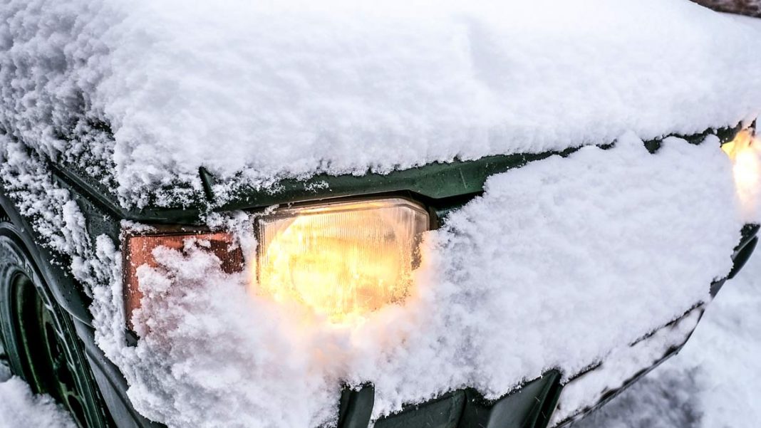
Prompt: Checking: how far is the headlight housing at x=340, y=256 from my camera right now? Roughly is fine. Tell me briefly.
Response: Somewhere near 92 cm.

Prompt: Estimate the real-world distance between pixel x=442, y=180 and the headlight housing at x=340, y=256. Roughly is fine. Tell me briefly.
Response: Estimated: 15 cm.

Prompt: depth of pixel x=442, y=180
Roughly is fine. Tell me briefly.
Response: Its depth is about 95 cm.

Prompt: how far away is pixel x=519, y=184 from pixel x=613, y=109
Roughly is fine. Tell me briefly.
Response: Just about 21 cm.

